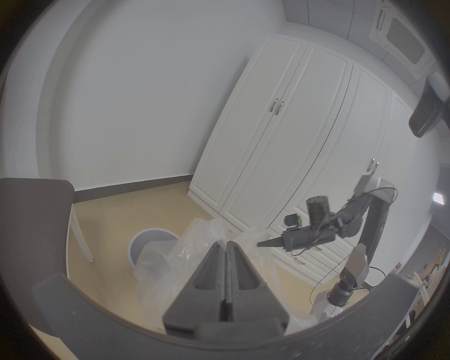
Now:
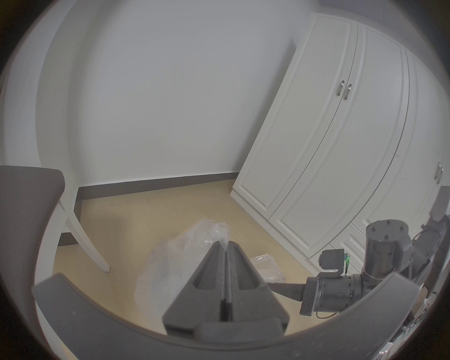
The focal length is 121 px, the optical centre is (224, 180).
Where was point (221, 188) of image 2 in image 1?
[179, 189]
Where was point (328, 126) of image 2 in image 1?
[260, 136]
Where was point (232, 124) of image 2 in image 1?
[187, 134]
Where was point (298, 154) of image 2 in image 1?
[237, 158]
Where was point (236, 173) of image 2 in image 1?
[190, 175]
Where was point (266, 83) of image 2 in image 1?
[217, 98]
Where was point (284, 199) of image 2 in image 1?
[229, 194]
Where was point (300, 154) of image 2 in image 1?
[239, 158]
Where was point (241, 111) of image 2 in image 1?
[194, 123]
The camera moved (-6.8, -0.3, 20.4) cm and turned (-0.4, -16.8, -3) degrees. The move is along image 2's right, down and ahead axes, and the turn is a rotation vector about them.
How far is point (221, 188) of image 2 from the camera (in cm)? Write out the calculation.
Match in image 1: (179, 189)
Lens distortion: small
With the camera's turn undone = (179, 189) rotated by (0.4, 16.8, 3) degrees = (216, 186)
Disparity in x = 216 − 221 = -5 px, too small to triangulate
Depth ≈ 113.0 cm
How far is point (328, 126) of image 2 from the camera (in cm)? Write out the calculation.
Match in image 1: (260, 136)
Lens distortion: too large to triangulate
Depth ≈ 50.6 cm
